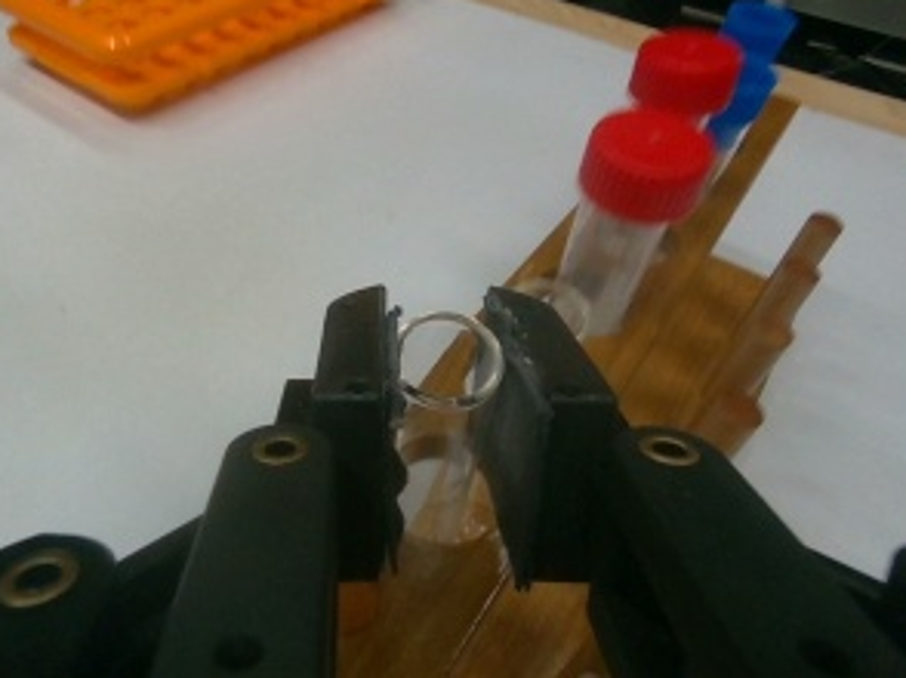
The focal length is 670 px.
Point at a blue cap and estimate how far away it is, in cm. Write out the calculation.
Location: (756, 26)
Edges: (727, 12), (785, 41)
Apparent size = √((785 - 727)² + (41 - 12)²) = 65 px
True size ≈ 1.6 cm
Depth = focal length · true size / apparent size = 670 · 1.6 / 65 = 16.5 cm
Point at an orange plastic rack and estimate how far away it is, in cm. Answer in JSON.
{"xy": [146, 13], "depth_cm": 35.6}
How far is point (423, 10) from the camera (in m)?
0.478
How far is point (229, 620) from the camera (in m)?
0.049
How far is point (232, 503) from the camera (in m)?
0.063
